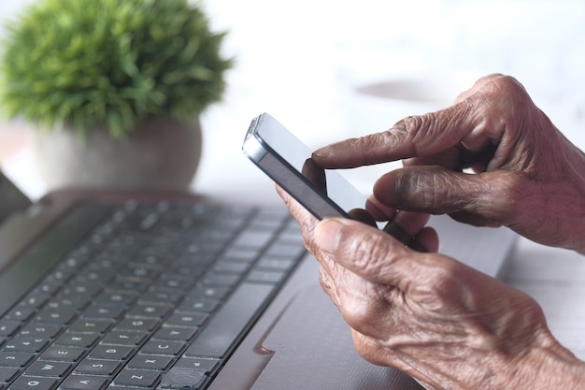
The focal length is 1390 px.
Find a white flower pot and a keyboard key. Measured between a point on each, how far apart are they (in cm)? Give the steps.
White flower pot: pixel (121, 158), depth ≈ 109.2 cm
Keyboard key: pixel (230, 321), depth ≈ 84.1 cm
Offset across the image ≈ 14.3 cm
Depth offset = 109.2 − 84.1 = 25.1 cm
Total distance = √(offset across the image² + depth offset²) = √(14.3² + 25.1²) = 28.9 cm
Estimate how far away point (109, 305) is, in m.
0.86
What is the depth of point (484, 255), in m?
0.93
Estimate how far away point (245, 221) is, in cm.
102.2
